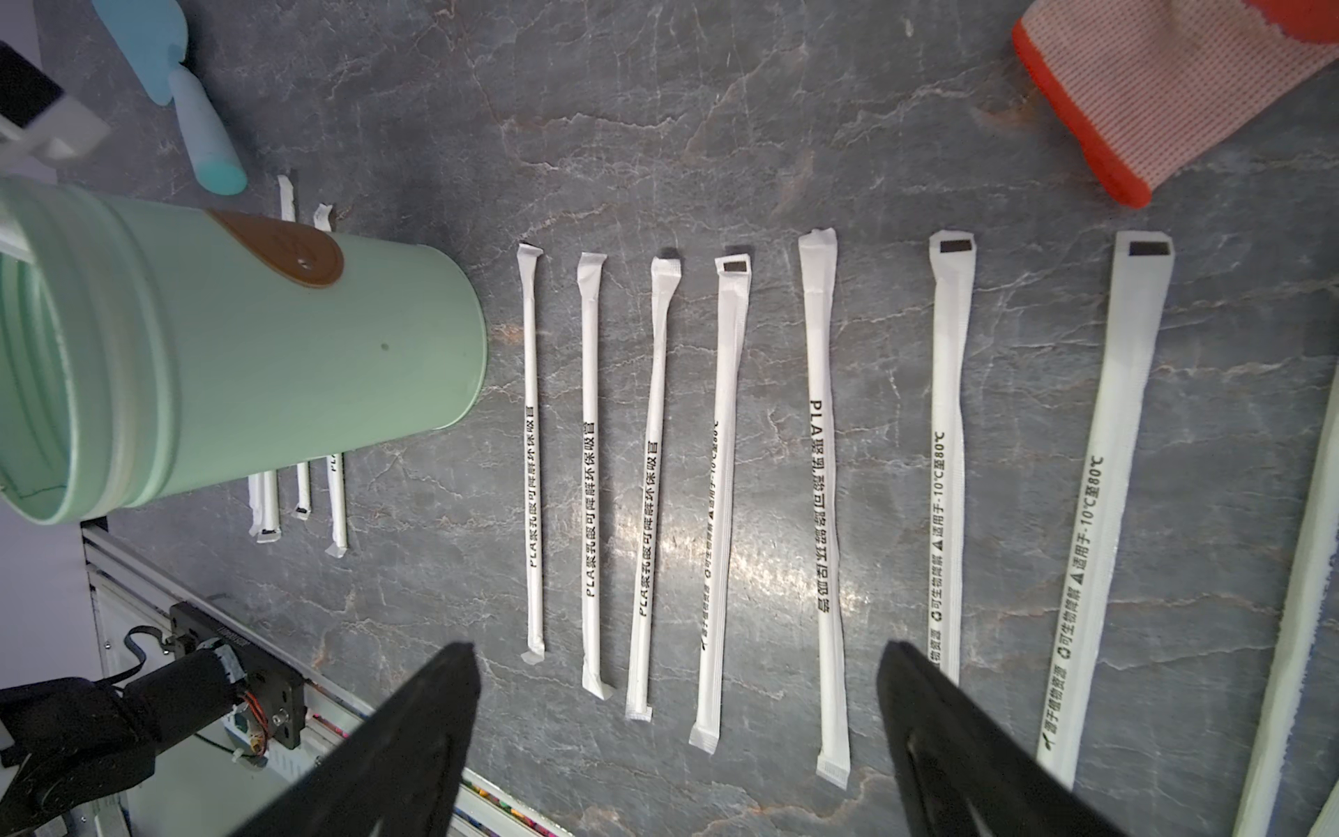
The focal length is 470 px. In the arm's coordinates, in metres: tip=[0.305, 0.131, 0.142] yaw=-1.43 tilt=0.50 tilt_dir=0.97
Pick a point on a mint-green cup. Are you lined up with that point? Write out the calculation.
Mint-green cup: pixel (188, 370)
Spot straight below the gripper: (782, 487)
Offset right in the image ~ -0.173 m
Offset up in the image ~ 0.053 m
Image right, in the arm's axes = (cos(yaw), sin(yaw)) = (cos(-1.43), sin(-1.43)) = (0.140, -0.990)
Image up, in the arm's axes = (-sin(yaw), cos(yaw)) = (0.990, 0.140)
Move = offset right * image right + offset up * image up = -0.173 * (0.140, -0.990) + 0.053 * (0.990, 0.140) = (0.028, 0.179) m
Target = tip + move = (0.305, 0.131) + (0.028, 0.179) = (0.333, 0.310) m
Distance to move = sqrt(0.028**2 + 0.179**2) = 0.181 m
Lined up (within 0.02 m)? 0.181 >= 0.02, so no
